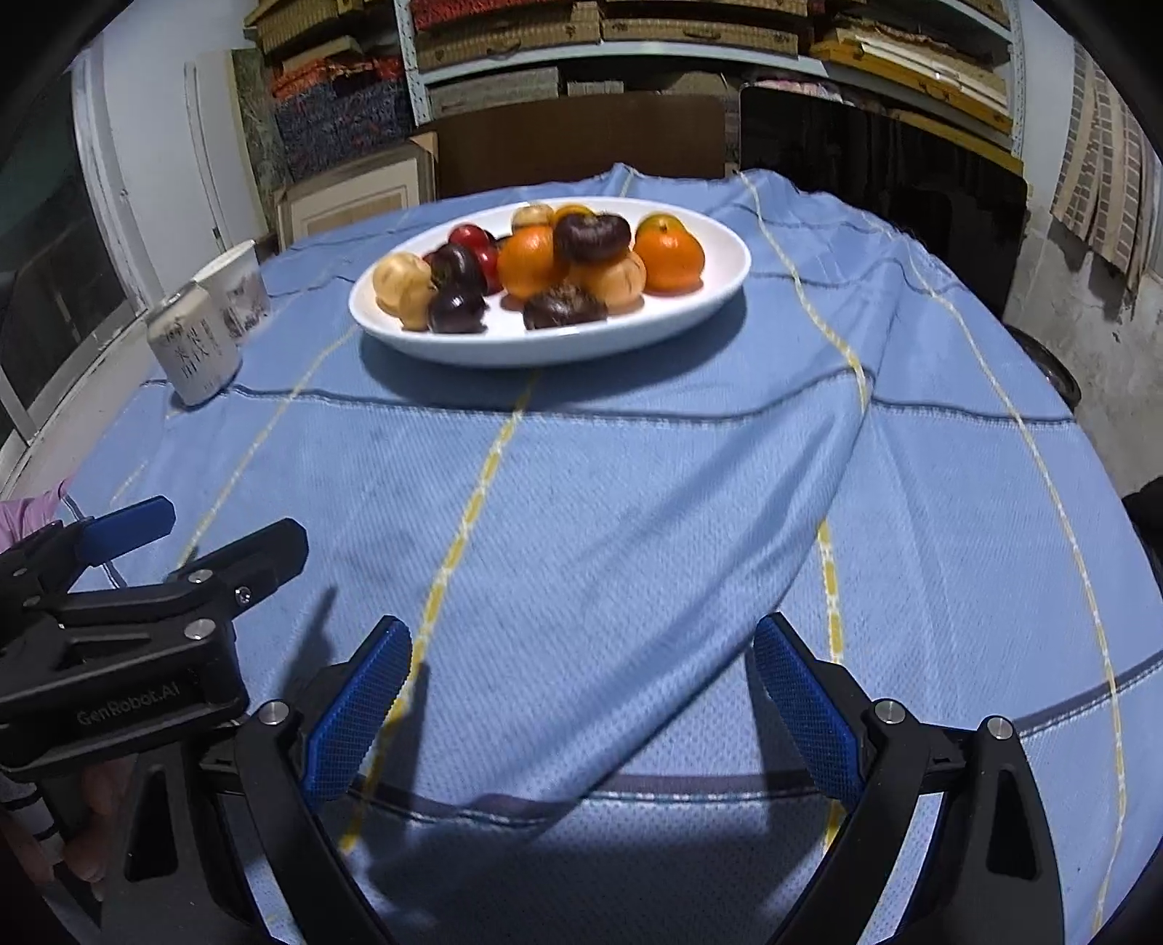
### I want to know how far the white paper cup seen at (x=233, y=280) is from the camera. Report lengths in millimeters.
264 mm

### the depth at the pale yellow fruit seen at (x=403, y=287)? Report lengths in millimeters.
238 mm

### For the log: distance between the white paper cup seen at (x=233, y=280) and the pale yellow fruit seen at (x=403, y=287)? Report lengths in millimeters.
204 mm

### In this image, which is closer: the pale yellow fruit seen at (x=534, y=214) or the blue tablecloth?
the blue tablecloth

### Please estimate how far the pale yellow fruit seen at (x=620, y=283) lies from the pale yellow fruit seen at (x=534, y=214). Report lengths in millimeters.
134 mm

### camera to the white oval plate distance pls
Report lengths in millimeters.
172 mm

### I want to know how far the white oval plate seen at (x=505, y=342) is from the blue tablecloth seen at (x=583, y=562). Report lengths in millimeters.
93 mm

